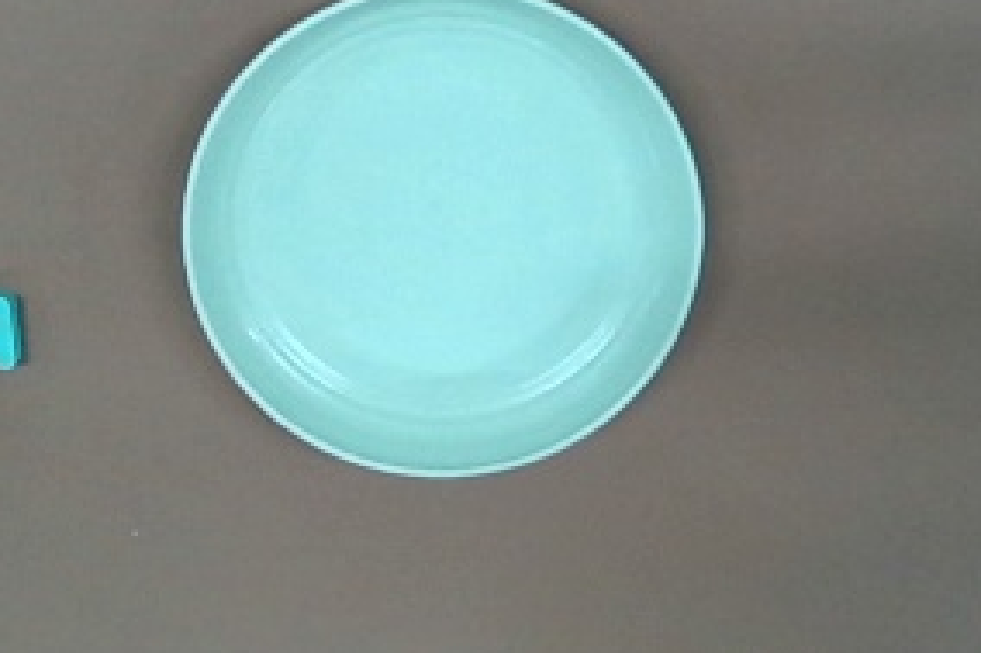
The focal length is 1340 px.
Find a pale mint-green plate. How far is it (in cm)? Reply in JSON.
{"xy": [447, 202], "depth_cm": 52.7}
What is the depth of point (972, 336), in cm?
54.6
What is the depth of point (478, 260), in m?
0.534
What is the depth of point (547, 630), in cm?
58.6
